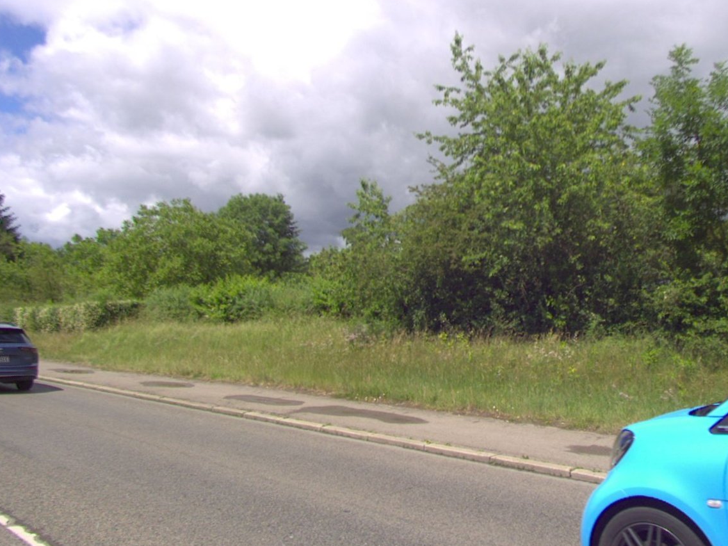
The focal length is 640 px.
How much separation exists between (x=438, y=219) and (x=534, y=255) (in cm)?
284

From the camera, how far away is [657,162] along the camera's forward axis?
1335 cm

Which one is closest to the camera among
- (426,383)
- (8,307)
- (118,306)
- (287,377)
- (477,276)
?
(426,383)

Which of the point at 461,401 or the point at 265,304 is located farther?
the point at 265,304

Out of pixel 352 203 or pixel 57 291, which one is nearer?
pixel 352 203

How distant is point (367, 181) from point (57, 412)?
10.9 meters

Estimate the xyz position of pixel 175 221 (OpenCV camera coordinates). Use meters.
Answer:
(-11.26, -3.00, 40.98)

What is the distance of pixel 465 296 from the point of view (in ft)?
55.9

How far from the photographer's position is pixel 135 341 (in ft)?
88.2

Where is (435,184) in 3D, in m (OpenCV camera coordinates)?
(2.20, -2.61, 19.40)

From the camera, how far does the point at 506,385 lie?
1200 cm

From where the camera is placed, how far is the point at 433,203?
1868cm

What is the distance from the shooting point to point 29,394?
1452 centimetres

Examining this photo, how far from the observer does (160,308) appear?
1233 inches

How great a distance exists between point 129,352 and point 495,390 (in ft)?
60.7

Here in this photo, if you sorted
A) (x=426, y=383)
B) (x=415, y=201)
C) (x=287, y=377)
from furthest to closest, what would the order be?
(x=415, y=201) > (x=287, y=377) > (x=426, y=383)

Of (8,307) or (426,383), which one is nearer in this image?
(426,383)

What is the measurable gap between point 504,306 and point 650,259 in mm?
3575

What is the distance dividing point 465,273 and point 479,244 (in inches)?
50.5

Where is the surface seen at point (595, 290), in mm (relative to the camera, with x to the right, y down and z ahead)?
(5306, 368, 14127)

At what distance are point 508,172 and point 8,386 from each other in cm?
1204

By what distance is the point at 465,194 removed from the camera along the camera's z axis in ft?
53.3

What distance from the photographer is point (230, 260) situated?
40034 mm
